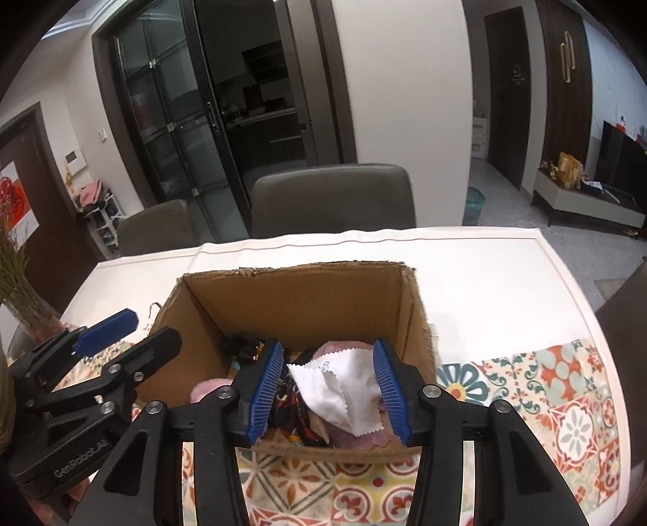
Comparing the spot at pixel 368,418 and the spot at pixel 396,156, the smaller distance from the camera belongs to the spot at pixel 368,418.
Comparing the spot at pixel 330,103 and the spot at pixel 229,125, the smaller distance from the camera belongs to the spot at pixel 330,103.
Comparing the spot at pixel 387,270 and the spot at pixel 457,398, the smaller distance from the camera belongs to the spot at pixel 387,270.
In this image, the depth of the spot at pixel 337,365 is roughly 22.8 cm.
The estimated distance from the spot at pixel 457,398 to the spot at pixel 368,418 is 12.2 cm.
